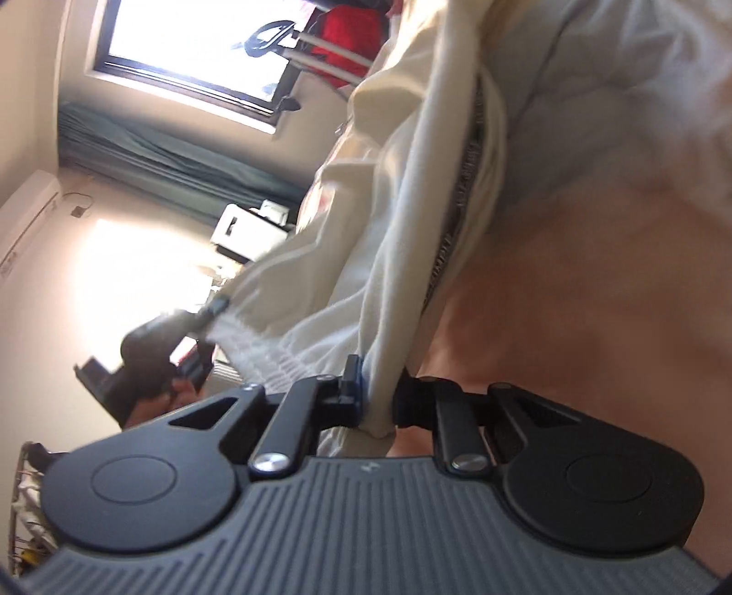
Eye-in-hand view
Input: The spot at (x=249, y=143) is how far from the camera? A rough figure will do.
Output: It's 1.8 m away.
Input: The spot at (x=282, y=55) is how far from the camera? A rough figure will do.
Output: It's 1.0 m away.
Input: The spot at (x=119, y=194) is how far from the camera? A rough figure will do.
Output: It's 1.8 m away.
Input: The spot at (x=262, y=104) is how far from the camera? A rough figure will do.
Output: It's 1.7 m away.
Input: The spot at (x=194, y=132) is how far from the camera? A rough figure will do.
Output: It's 1.7 m away.
